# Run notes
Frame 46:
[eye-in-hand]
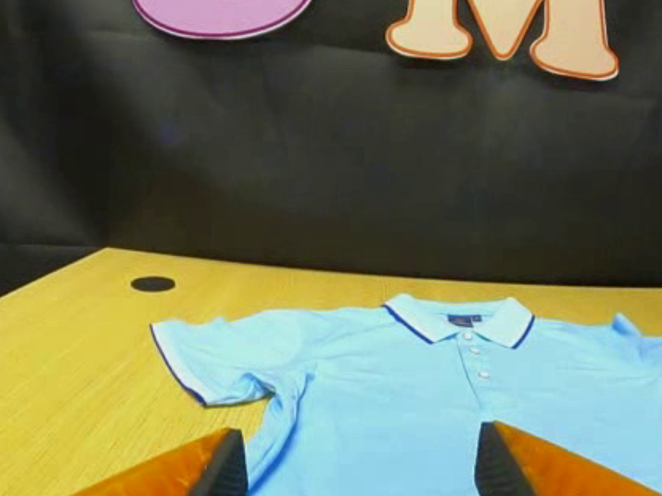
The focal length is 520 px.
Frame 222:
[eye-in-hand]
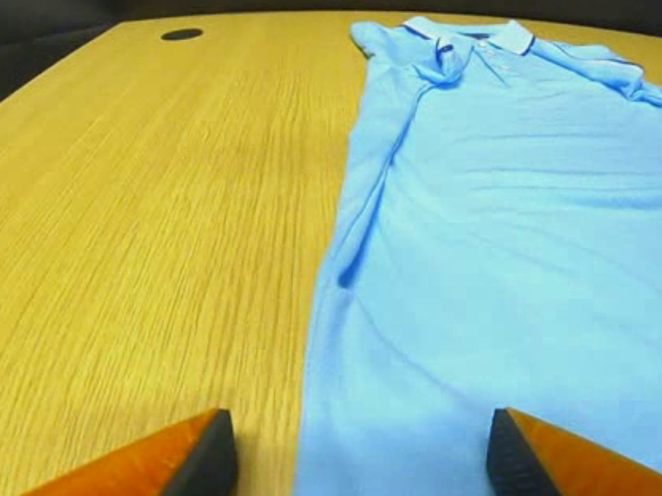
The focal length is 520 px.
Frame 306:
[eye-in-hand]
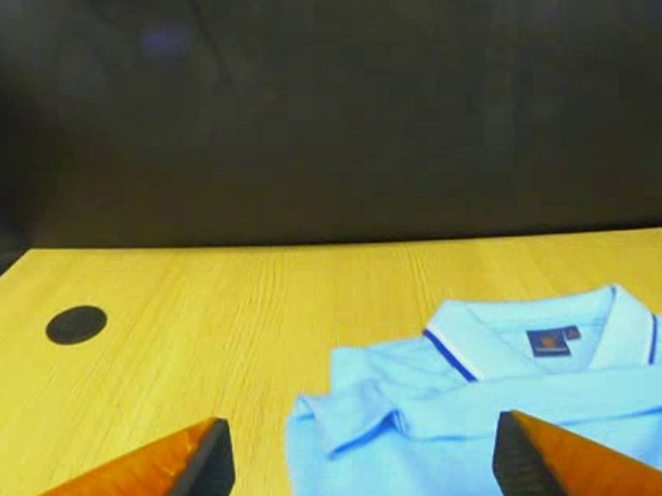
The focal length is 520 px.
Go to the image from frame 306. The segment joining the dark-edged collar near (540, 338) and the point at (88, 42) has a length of 423mm.
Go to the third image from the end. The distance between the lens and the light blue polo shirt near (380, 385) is 368mm.
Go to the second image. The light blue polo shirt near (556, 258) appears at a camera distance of 222mm.
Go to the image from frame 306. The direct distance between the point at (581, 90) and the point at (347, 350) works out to 304mm.
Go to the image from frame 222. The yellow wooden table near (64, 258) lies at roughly 231mm from the camera.
